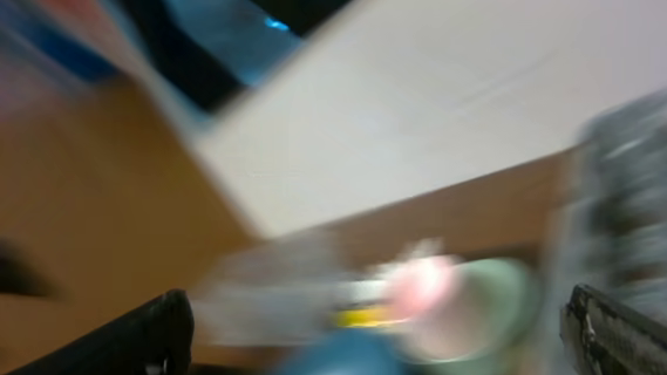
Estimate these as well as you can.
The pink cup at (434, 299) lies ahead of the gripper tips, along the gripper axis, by 18.2 cm.
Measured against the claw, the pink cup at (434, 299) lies right.
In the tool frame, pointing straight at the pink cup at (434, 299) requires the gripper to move down.
